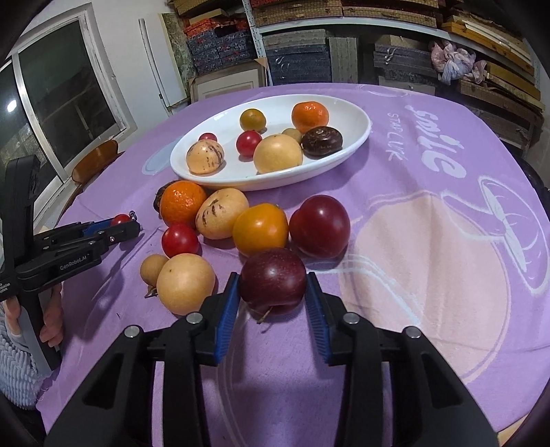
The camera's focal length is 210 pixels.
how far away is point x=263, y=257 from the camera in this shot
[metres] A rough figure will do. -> Depth: 0.11 m.
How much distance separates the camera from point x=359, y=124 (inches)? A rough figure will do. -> Estimated at 9 in.
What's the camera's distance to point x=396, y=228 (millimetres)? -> Looks like 146 mm.
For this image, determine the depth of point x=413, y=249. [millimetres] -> It's 130 mm away.
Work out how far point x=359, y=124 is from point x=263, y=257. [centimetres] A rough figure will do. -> Around 21 cm, point to point.
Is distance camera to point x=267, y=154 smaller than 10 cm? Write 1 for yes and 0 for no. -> 0
